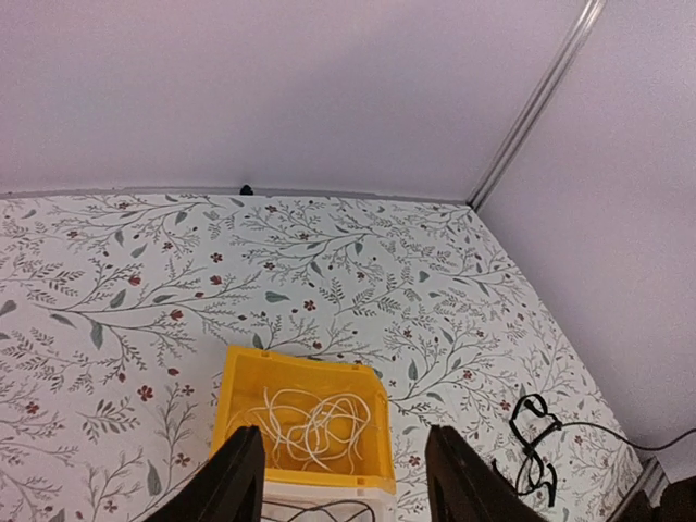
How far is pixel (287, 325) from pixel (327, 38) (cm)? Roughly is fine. 41 centimeters.
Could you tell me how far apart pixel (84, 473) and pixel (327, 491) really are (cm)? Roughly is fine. 23 centimeters.
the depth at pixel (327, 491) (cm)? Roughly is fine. 25 centimeters.
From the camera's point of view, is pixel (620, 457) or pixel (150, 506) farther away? Pixel (620, 457).
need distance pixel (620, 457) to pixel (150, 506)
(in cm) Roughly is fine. 70 centimeters.
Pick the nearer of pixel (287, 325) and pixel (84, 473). Pixel (84, 473).
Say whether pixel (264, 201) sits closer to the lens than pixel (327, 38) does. No.
